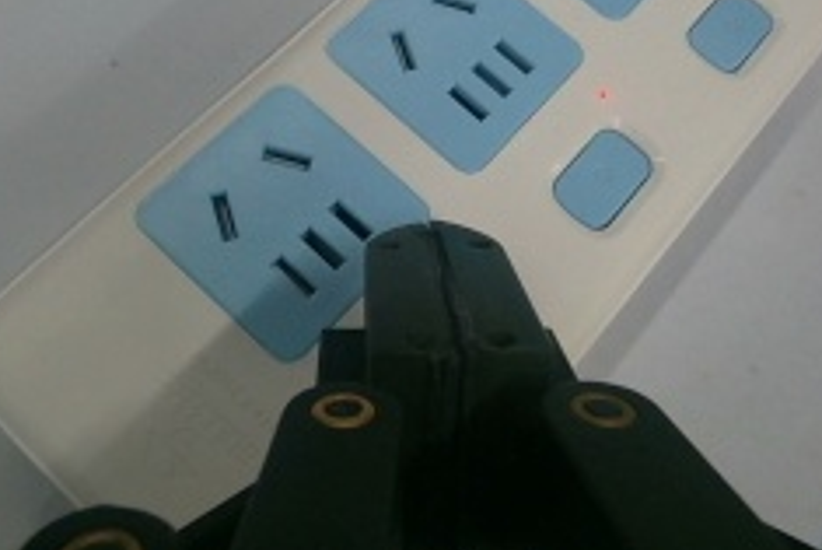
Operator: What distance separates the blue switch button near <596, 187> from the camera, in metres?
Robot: Around 0.127 m.
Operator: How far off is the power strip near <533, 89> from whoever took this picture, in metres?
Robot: Depth: 0.131 m.
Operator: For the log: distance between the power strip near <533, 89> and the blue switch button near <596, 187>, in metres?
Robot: Estimated: 0.020 m.
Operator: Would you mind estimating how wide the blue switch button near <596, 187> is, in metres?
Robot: That'd be about 0.011 m.
